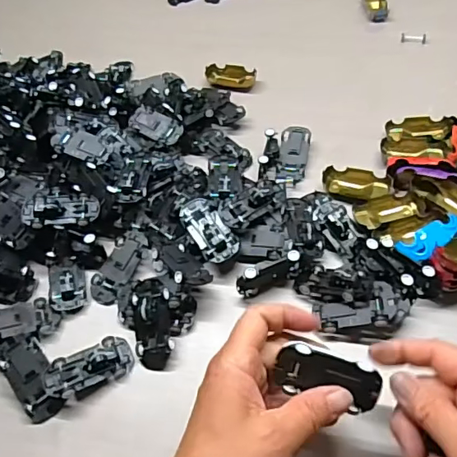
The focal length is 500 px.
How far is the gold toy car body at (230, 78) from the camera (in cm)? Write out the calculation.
Opposite edges: (204, 74), (256, 80)
True size: about 6.4 cm
Size in the image = sqrt((256 - 204)^2 + (80 - 74)^2) = 52 px
Distance = focal length * true size / size in the image = 500 * 6.4 / 52 = 61.5 cm
